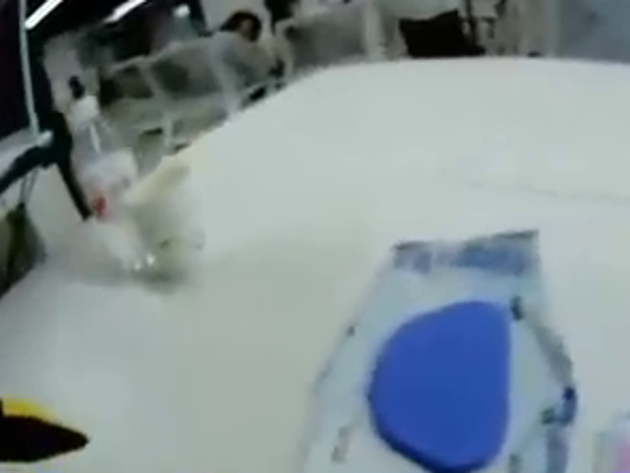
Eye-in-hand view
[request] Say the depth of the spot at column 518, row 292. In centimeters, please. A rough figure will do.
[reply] 25
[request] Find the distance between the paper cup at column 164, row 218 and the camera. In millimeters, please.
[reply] 364
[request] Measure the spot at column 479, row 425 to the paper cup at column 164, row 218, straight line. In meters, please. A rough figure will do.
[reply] 0.29
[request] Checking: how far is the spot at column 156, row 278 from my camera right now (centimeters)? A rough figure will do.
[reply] 41
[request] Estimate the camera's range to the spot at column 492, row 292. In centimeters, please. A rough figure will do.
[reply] 26
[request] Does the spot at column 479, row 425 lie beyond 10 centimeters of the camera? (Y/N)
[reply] Y.
